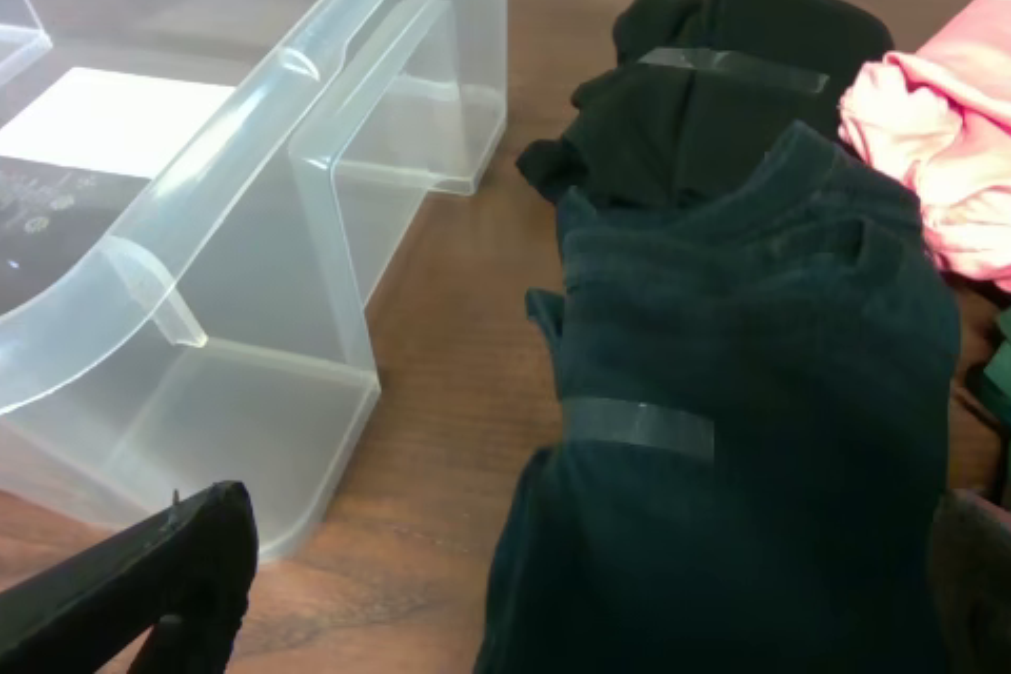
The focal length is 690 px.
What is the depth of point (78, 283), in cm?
10.3
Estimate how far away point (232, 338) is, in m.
0.158
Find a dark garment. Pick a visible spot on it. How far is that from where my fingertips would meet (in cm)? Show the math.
Where the fingertips would meet: at (588, 543), depth ≈ 9.5 cm
Dark garment: at (752, 316), depth ≈ 22.0 cm
Forward = object depth − fingertip depth = 22.0 − 9.5 = 12.5 cm
Right of the fingertips ≈ 5.3 cm
Down from the fingertips ≈ -2.7 cm
Straight-line distance = √(forward² + right² + down²) = √(12.5² + 5.3² + (-2.7)²) = 13.8 cm
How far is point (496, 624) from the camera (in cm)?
18.1
